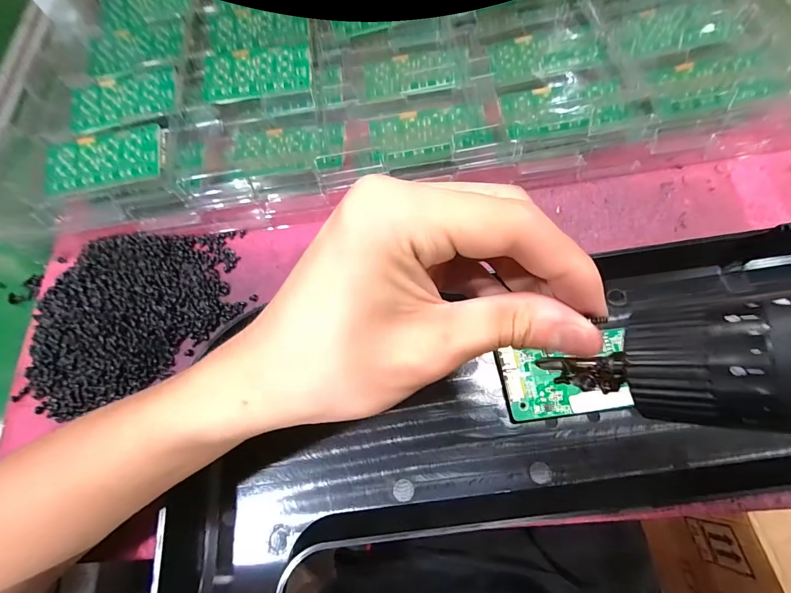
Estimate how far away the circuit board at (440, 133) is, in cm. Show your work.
Opposite edges: (370, 146), (493, 127)
Actual size ~ 10.1 cm
Apparent size = sqrt((493 - 370)**2 + (146 - 127)**2) = 124 px
Focal length ~ 380 px
Depth = focal length * actual size / apparent size = 380 * 10.1 / 124 = 31.0 cm
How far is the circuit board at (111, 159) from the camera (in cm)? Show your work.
Opposite edges: (46, 172), (161, 149)
Actual size ~ 9.2 cm
Apparent size = sqrt((161 - 46)**2 + (172 - 149)**2) = 117 px
Depth = focal length * actual size / apparent size = 380 * 9.2 / 117 = 29.9 cm
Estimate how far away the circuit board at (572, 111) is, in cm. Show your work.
Opposite edges: (505, 124), (620, 93)
Actual size ~ 9.6 cm
Apparent size = sqrt((620 - 505)**2 + (124 - 93)**2) = 119 px
Depth = focal length * actual size / apparent size = 380 * 9.6 / 119 = 30.7 cm
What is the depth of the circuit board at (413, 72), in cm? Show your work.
Opposite edges: (362, 82), (461, 66)
Actual size ~ 8.9 cm
Apparent size = sqrt((461 - 362)**2 + (82 - 66)**2) = 100 px
Depth = focal length * actual size / apparent size = 380 * 8.9 / 100 = 33.8 cm
